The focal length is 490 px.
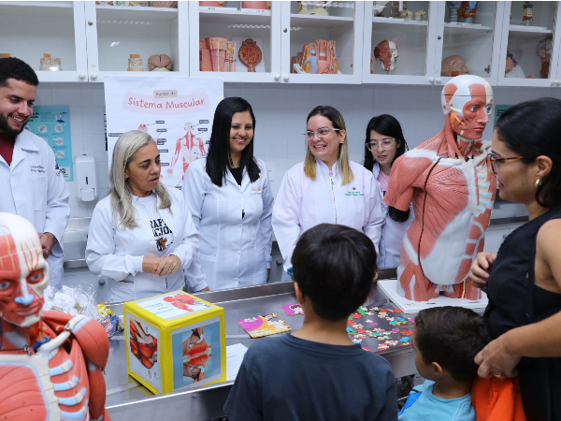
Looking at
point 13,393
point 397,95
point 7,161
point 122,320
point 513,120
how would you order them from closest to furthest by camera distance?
1. point 13,393
2. point 513,120
3. point 122,320
4. point 7,161
5. point 397,95

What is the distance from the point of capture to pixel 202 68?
2825 mm

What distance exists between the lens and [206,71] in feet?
9.26

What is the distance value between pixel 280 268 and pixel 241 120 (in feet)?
3.94

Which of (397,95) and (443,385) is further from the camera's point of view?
(397,95)

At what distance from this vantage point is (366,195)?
237 cm

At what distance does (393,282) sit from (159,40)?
197 centimetres

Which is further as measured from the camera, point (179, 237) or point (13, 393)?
point (179, 237)

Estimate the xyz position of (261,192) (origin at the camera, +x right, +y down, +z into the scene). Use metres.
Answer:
(-0.10, -0.09, 2.54)

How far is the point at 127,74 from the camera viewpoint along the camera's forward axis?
2.68 meters

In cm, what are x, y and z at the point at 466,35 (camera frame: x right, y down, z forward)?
(125, -119, 346)

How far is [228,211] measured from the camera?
96.4 inches

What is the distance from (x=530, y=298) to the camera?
103 cm

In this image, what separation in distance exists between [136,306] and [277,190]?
2383 mm

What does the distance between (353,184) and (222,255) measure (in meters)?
0.76

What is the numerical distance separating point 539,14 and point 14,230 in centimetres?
393

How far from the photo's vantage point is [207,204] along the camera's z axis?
2452 mm

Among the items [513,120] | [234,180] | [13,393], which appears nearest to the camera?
[13,393]

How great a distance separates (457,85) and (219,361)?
1.21 metres

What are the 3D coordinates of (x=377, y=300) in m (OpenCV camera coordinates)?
(0.36, 0.34, 1.88)

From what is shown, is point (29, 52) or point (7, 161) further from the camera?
point (29, 52)

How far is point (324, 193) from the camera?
7.54 ft

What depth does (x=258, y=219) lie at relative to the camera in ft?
8.44
